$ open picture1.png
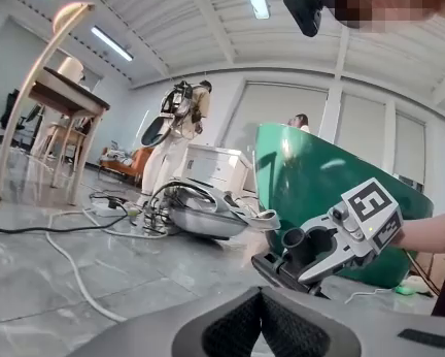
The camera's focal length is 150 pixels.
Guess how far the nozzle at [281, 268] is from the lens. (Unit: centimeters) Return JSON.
{"result_cm": 23}
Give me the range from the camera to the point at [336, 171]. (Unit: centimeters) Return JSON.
{"result_cm": 57}
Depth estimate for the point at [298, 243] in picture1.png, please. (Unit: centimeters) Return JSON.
{"result_cm": 23}
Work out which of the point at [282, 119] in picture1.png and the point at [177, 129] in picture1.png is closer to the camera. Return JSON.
{"result": "point at [177, 129] in picture1.png"}
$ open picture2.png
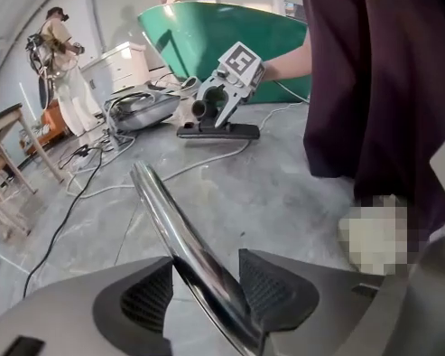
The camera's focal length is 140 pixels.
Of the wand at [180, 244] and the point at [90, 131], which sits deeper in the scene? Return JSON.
{"result": "point at [90, 131]"}
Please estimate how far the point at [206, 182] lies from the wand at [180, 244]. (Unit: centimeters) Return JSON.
{"result_cm": 22}
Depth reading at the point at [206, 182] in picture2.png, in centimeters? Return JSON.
{"result_cm": 32}
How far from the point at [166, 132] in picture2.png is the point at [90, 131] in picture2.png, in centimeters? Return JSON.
{"result_cm": 141}
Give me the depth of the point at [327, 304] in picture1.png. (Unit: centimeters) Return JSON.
{"result_cm": 5}
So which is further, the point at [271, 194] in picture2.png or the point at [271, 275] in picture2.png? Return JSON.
{"result": "point at [271, 194] in picture2.png"}
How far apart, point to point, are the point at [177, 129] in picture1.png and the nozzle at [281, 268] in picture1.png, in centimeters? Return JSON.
{"result_cm": 188}
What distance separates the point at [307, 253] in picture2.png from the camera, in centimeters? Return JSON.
{"result_cm": 18}
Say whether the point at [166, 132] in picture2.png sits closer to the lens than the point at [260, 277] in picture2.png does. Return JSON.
{"result": false}
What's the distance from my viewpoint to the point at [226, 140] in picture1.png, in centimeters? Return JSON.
{"result_cm": 284}
